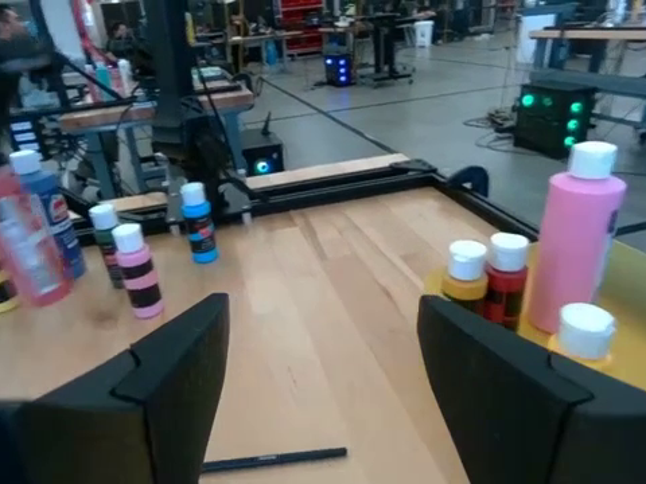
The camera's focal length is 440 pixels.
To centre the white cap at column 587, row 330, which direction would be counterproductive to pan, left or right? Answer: left
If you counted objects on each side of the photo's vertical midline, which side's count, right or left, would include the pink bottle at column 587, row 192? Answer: right
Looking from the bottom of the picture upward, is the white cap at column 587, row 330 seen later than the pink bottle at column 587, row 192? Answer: no
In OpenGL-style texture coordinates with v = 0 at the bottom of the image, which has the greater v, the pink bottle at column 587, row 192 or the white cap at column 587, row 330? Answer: the pink bottle
